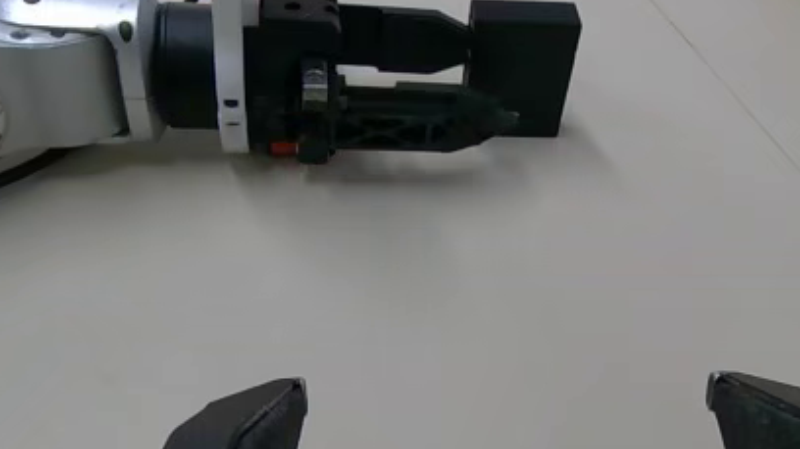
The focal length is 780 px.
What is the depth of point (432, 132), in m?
0.300
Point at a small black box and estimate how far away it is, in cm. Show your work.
Pixel: (526, 42)
Edges: (517, 134), (527, 3)
Size in the image = √((527 − 517)² + (134 − 3)²) = 131 px
True size ≈ 5.3 cm
Depth = focal length × true size ÷ size in the image = 780 × 5.3 ÷ 131 = 31.6 cm
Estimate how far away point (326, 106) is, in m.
0.278
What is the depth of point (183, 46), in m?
0.280
